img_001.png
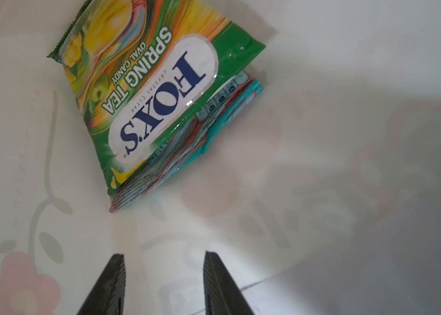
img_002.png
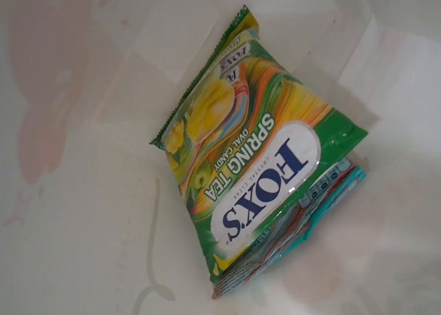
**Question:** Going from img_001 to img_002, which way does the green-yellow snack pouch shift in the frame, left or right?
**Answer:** Right.

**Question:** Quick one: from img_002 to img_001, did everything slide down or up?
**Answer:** Up.

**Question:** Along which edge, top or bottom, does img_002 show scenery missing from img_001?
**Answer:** Top.

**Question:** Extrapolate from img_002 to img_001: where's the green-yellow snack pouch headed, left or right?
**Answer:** Left.

